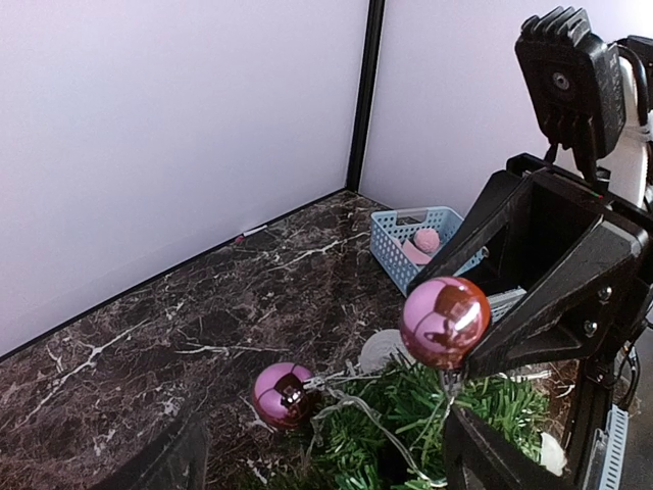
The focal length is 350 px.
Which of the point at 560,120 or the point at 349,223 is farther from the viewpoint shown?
the point at 349,223

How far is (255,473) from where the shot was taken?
34.2cm

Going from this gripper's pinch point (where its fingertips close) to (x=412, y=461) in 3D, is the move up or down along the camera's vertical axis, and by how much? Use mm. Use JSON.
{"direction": "down", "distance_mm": 43}

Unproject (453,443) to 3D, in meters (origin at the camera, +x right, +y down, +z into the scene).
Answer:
(0.033, 0.048, 0.072)

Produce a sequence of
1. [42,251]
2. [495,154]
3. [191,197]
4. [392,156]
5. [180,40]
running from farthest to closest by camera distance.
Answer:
1. [392,156]
2. [495,154]
3. [191,197]
4. [180,40]
5. [42,251]

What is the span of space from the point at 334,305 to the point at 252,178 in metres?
0.333

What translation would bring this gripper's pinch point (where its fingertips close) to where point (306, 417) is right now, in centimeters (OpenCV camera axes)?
(-1.0, 5.5, 11.5)

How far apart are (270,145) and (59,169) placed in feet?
1.447

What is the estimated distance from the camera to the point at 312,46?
0.686 meters

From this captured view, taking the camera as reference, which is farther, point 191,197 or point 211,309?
point 191,197

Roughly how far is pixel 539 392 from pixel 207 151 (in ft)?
2.334

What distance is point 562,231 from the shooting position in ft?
0.448

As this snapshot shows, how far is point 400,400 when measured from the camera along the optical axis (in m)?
0.153

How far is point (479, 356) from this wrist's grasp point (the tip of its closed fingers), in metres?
0.059

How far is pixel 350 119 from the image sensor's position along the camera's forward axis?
35.94 inches

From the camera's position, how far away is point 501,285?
0.172 metres

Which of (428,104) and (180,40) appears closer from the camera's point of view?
(180,40)

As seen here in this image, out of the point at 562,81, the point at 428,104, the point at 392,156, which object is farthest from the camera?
the point at 392,156

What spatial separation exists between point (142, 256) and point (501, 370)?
2.036ft

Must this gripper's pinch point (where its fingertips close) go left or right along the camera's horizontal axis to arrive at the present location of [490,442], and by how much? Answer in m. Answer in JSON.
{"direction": "right", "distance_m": 0.038}

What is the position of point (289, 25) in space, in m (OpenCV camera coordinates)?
(-0.058, -0.447, 0.611)

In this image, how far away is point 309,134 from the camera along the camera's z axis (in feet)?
2.677

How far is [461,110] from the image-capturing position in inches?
29.57

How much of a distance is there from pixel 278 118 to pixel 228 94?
0.147m

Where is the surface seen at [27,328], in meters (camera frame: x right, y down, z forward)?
(-0.495, 0.139, 0.441)

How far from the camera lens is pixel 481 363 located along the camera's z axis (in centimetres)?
11.1

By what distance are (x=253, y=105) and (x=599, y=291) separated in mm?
660
